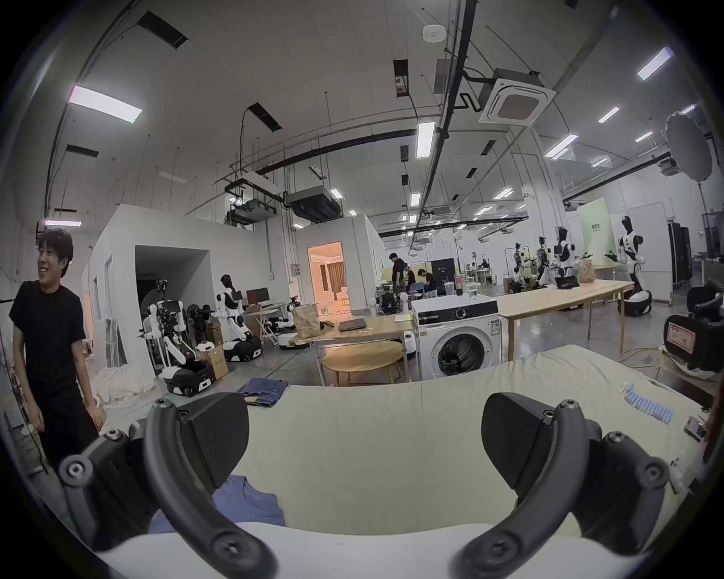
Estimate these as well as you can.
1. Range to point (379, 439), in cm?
Somewhere near 60.7 cm.
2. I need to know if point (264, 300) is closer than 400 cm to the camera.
No.
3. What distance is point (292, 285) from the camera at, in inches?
About 244.0 in from the camera.
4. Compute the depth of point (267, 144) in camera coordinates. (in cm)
That's 459.0 cm.
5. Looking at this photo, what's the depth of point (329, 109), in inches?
The depth is 150.5 in.
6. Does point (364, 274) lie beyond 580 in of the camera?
No.
